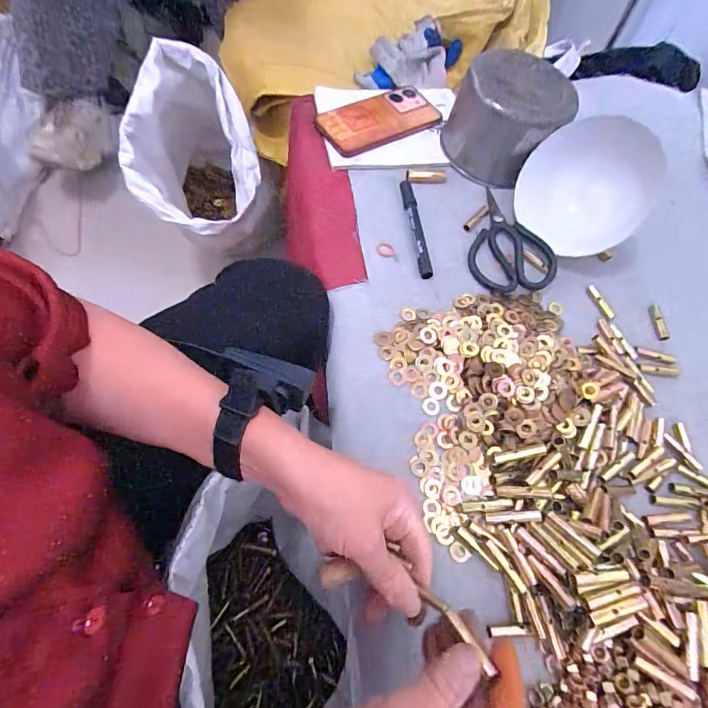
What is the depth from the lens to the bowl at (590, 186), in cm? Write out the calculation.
Edges: (515, 186), (661, 186)
Real size across the view ≈ 16.4 cm
Size in the image = 661 − 515 = 146 px
Focal length ≈ 430 px
Depth = focal length × real size / size in the image = 430 × 16.4 / 146 = 48.3 cm
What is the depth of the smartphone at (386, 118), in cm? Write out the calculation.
Edges: (325, 139), (431, 103)
Real size across the view ≈ 14.9 cm
Size in the image = √((431 − 325)² + (139 − 103)²) = 112 px
Depth = focal length × real size / size in the image = 430 × 14.9 / 112 = 57.2 cm
